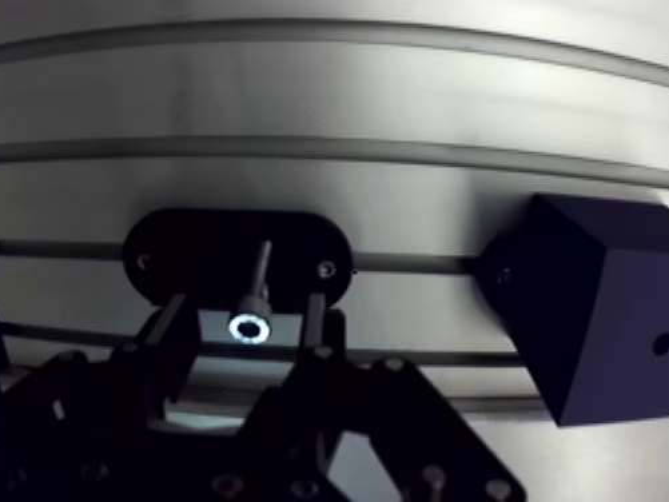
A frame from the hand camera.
1. Work out which of the spot at [630, 215] and the spot at [375, 258] is closer to the camera.
the spot at [630, 215]
2. How far back from the lens is the spot at [62, 180] in millimetres? Roughly is fine.
about 218 mm
3. Give me the depth of the spot at [630, 323]. I need it in millimetres. Roughly is fine.
about 160 mm
4. Work out how far the spot at [91, 148] is from the camera's viewpoint. I need it in millimetres. Roughly is fine.
about 218 mm
5. How far is the spot at [509, 98] from where the picture was taken in millimetres? Roughly is fine.
about 201 mm
